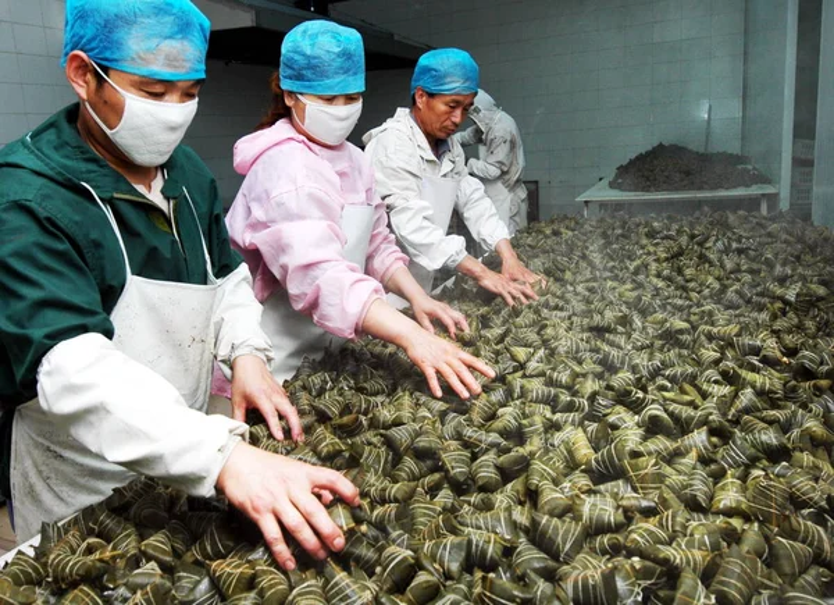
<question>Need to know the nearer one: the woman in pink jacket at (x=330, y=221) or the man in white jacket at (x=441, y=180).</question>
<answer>The woman in pink jacket</answer>
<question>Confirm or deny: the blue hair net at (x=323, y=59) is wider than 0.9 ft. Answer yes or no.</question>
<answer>No</answer>
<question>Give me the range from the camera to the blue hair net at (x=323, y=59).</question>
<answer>About 6.7 ft</answer>
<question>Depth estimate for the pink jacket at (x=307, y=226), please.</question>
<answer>About 6.4 ft</answer>
